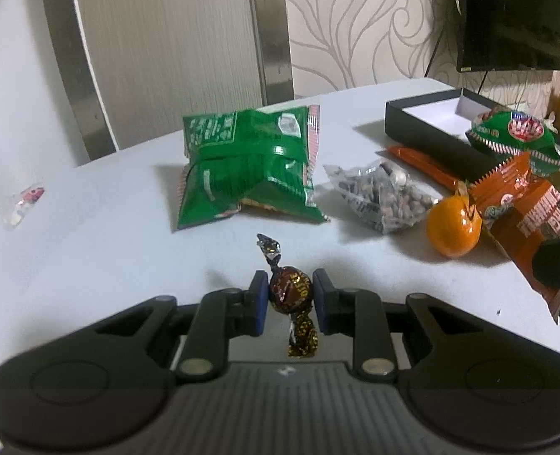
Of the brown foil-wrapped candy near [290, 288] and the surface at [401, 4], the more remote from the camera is the surface at [401, 4].
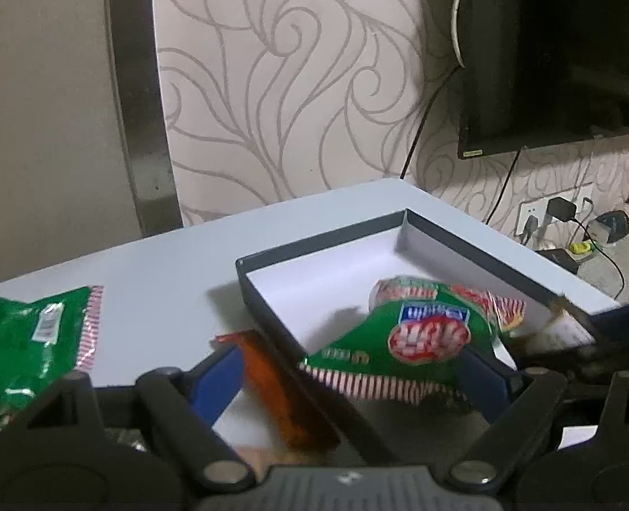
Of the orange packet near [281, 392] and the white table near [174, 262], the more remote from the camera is the white table.
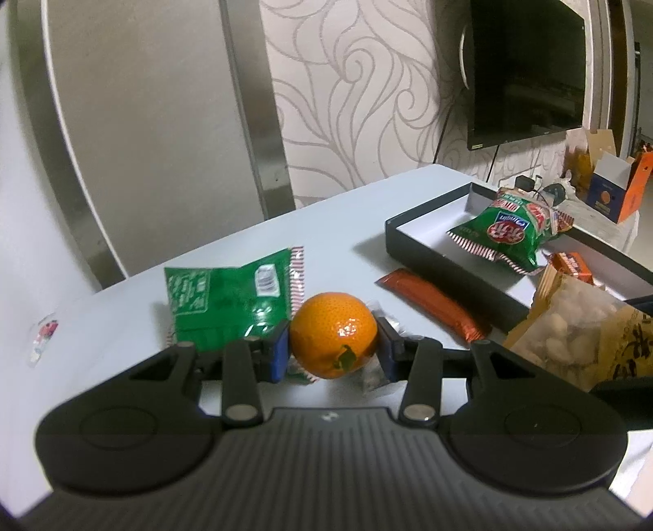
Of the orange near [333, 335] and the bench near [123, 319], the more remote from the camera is the bench.
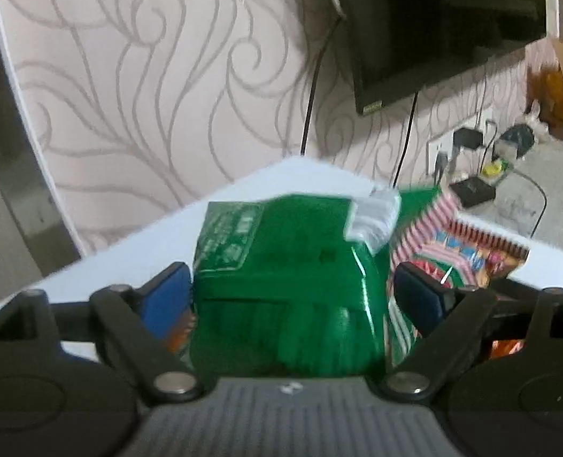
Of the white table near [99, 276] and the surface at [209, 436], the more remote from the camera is the white table near [99, 276].
